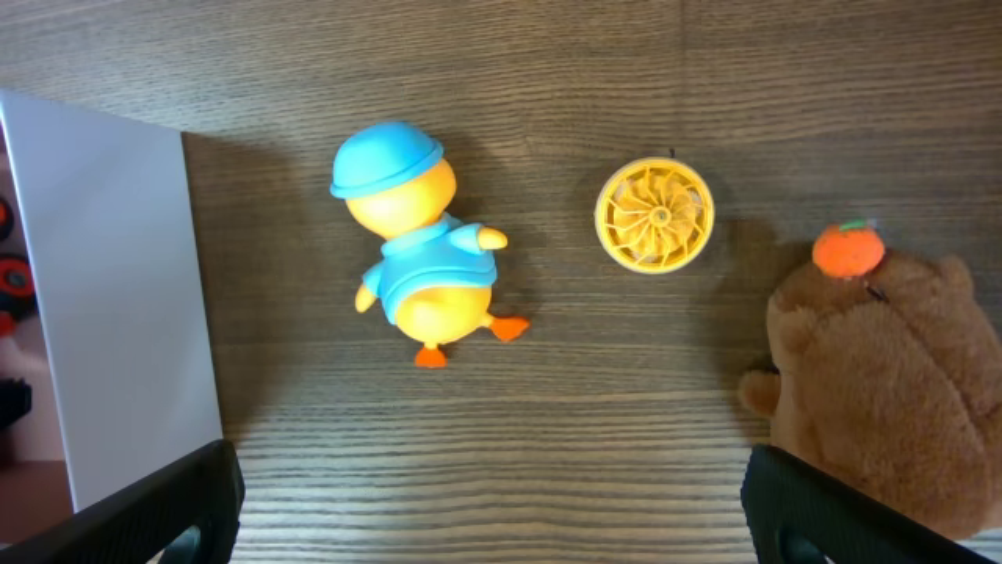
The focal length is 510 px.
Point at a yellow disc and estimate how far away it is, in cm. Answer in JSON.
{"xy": [655, 201], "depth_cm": 22.3}
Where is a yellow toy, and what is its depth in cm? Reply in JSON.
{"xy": [432, 276], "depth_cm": 21.8}
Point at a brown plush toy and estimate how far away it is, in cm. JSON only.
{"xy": [879, 400], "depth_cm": 17.7}
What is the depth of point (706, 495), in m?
0.262
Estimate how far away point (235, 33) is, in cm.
26.5
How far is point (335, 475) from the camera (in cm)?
28.6
